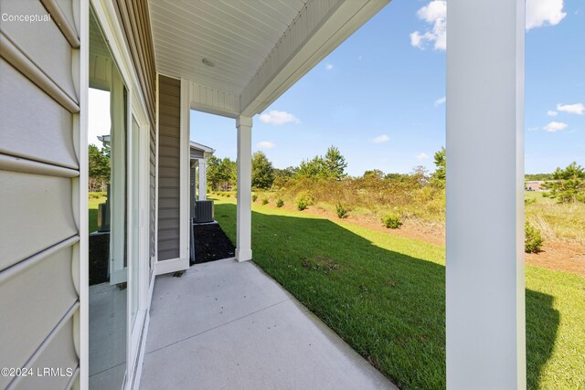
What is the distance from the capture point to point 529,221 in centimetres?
438

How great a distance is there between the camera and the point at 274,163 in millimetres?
20016

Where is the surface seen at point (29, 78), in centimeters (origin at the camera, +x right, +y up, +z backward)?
(-45, 20, -37)

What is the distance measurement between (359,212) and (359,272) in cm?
513

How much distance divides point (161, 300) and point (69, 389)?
2348mm

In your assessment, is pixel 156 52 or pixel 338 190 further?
pixel 338 190

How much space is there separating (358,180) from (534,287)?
6.06 m

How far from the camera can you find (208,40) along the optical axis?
235 cm

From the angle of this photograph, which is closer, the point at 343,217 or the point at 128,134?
the point at 128,134

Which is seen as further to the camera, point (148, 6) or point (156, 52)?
point (156, 52)

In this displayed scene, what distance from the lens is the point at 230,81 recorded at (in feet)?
10.6

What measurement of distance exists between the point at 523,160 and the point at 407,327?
2.01m

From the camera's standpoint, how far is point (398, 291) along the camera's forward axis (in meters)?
2.78

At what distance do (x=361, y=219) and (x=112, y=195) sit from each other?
780 centimetres

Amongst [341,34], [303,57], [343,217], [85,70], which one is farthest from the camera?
[343,217]

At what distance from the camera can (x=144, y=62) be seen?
1734 mm

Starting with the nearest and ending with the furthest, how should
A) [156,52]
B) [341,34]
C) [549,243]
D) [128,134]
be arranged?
[128,134] → [341,34] → [156,52] → [549,243]

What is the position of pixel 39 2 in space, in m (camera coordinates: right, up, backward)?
(-0.46, 0.35, -0.39)

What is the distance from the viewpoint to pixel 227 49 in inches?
97.8

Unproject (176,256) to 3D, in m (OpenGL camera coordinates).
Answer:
(-1.76, -0.93, -3.26)

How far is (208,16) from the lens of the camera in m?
2.02

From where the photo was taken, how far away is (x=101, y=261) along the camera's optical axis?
0.85 metres

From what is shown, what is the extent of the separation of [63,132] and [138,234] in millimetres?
1591
